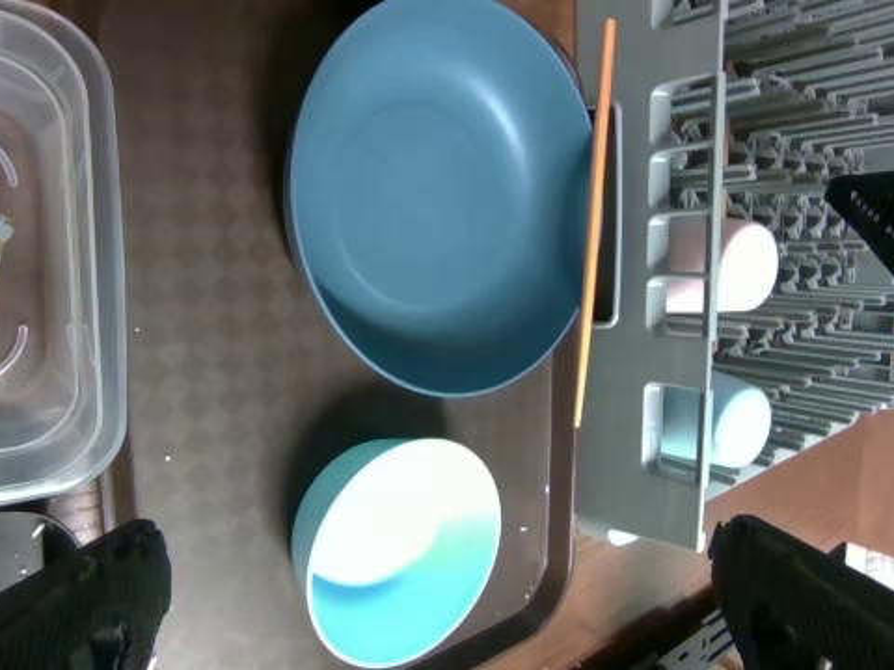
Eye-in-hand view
end effector to the thin wooden chopstick axial	31.6 centimetres
the thin wooden chopstick L/R	Right
